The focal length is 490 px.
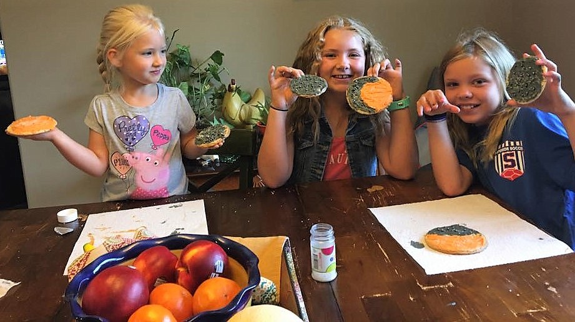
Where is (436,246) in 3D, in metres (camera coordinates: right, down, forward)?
(0.32, 0.18, 1.07)

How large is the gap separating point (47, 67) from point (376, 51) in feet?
6.51

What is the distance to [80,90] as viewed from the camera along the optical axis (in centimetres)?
282

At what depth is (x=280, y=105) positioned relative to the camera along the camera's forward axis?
1572 millimetres

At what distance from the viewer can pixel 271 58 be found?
2.92m

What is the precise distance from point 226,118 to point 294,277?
2.04m

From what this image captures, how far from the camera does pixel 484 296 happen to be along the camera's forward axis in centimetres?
88

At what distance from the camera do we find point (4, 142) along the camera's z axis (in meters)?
3.30

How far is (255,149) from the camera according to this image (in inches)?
74.0

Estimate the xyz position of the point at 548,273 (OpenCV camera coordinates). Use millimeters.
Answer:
(499, 214, 941)

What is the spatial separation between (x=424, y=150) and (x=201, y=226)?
1922 millimetres

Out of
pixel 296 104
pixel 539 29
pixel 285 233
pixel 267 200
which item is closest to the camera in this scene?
pixel 285 233

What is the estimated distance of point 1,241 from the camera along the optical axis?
1.27 meters

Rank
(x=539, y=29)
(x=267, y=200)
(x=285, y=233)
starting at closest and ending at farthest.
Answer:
(x=285, y=233)
(x=267, y=200)
(x=539, y=29)

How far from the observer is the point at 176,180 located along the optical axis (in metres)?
1.68

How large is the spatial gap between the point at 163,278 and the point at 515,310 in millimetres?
590

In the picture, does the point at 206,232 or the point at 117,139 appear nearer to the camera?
the point at 206,232

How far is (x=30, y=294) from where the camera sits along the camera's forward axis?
1001 millimetres

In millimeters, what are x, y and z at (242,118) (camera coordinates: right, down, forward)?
(-253, -241, 2768)

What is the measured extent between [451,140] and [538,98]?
40cm

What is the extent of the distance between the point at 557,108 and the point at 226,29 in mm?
2057

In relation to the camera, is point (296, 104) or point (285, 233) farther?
point (296, 104)

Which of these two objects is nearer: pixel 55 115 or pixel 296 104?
pixel 296 104
